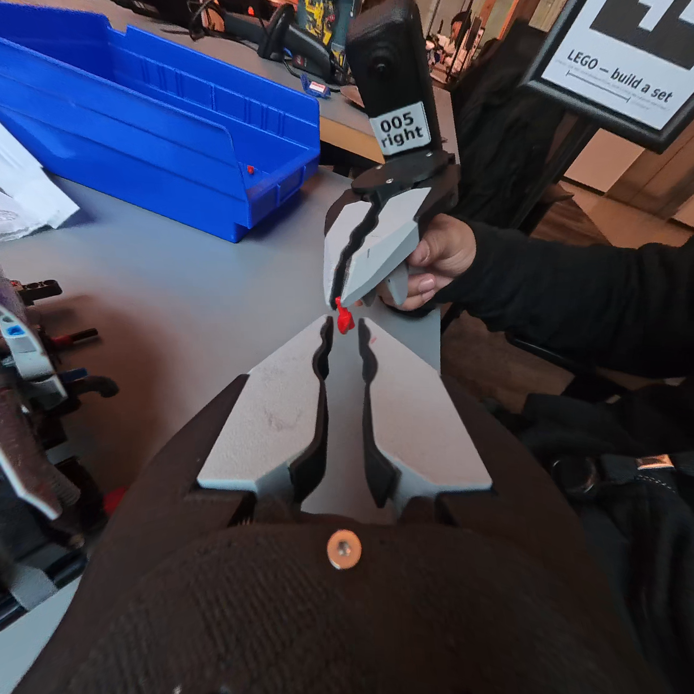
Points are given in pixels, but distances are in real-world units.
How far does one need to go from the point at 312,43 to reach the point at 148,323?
724 mm

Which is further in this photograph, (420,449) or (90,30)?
(90,30)

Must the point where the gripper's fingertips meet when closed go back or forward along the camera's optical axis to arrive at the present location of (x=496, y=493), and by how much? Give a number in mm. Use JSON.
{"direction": "back", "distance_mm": 90}

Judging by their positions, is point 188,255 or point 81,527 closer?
point 81,527

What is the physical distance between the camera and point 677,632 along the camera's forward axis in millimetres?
141

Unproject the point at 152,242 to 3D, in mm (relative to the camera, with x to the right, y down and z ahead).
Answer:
(-177, -95, 265)

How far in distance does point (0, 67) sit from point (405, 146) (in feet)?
1.040

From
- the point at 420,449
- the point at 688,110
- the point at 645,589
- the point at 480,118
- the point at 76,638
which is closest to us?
the point at 76,638

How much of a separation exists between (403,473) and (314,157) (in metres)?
0.414

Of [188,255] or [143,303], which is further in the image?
[188,255]

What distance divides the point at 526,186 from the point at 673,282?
79.8 centimetres

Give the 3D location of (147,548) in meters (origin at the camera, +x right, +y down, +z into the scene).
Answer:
(-0.036, 0.037, 0.053)

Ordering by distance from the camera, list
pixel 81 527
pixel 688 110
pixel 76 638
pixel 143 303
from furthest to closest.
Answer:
pixel 688 110
pixel 143 303
pixel 81 527
pixel 76 638

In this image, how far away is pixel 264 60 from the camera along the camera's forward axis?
0.613 meters

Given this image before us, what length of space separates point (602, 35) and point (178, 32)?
0.729 meters

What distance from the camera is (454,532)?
2.06 inches

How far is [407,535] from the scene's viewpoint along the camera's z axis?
52mm

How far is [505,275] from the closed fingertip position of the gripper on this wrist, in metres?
0.227

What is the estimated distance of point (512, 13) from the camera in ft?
7.940

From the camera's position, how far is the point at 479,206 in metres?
0.951

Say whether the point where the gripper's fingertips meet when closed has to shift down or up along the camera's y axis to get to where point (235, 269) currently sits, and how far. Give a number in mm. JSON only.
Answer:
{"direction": "up", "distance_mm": 57}

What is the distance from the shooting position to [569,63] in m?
0.451

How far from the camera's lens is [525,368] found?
1.402m

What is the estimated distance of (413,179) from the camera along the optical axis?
19.5 cm

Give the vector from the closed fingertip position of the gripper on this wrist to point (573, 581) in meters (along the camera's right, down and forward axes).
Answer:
(0.039, 0.055, -0.103)

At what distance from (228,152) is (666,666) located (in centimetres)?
39.9

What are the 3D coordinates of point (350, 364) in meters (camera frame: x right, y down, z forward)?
(0.003, 0.014, 0.234)
